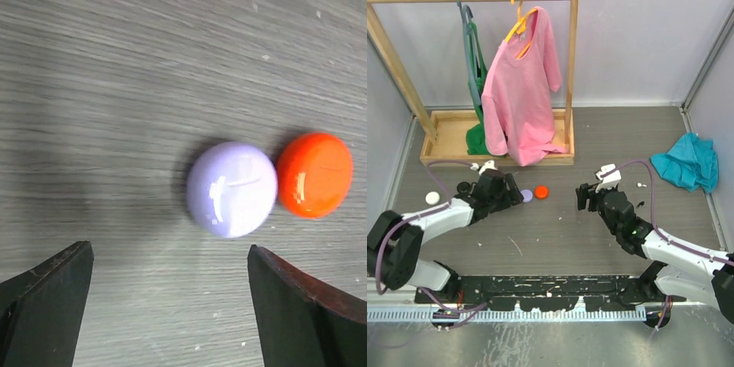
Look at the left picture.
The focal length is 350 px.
Input: Before grasping the red case at (315, 173), does the gripper need to go left?
Output: No
Input: How far ahead along the tool axis is the lilac case at (232, 189) from the TCP (millimetres)? Digits only.
Output: 32
Input: The lilac case at (232, 189), relative to the gripper: left side or right side?
Output: right
Input: Is the red case at (315, 173) beyond where the jaws end up after a 110 millimeters advance along their pointing direction?
Output: No
